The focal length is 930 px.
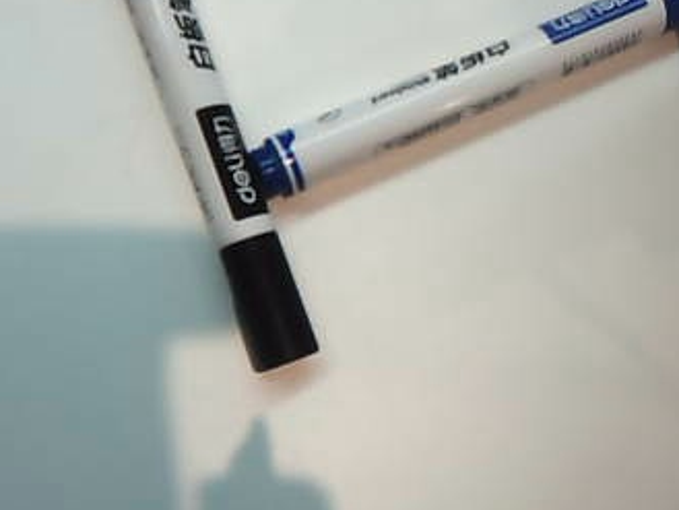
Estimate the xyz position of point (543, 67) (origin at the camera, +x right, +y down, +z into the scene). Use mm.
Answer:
(51, -47, 234)

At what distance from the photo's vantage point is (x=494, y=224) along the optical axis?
24.1cm

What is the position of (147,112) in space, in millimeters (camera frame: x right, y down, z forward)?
(-48, -35, 236)

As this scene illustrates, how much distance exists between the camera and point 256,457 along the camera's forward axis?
228 millimetres

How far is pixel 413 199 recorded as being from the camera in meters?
0.240

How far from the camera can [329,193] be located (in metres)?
0.238

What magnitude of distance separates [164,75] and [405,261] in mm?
75

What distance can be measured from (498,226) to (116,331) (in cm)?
9.9

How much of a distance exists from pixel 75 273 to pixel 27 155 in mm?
31

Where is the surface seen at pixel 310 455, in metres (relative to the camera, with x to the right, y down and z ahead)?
(-0.007, 0.049, 0.229)

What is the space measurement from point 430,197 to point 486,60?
37mm

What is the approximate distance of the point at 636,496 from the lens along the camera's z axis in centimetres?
23.7

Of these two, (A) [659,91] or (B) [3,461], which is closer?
(B) [3,461]

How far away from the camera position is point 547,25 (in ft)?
0.779

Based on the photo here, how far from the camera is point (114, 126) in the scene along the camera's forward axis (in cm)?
23.4

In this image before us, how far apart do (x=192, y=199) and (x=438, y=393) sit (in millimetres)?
78

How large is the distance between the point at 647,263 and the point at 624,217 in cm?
1.3

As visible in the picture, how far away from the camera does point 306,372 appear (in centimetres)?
23.2

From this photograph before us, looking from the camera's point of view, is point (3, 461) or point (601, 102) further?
point (601, 102)

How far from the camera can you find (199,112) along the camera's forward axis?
0.221 m
